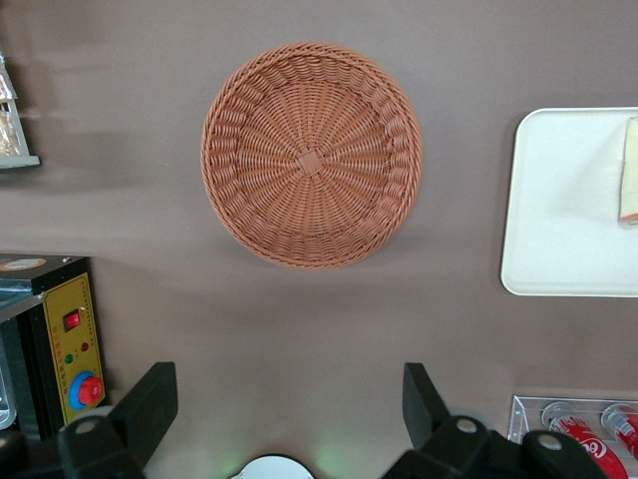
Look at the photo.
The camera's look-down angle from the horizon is 76°.
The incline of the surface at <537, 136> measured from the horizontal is 1°.
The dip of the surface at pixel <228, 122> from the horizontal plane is 59°.
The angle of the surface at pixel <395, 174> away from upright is 37°.
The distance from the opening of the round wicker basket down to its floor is 4.7 centimeters.
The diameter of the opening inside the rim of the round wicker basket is 27.4 centimeters.
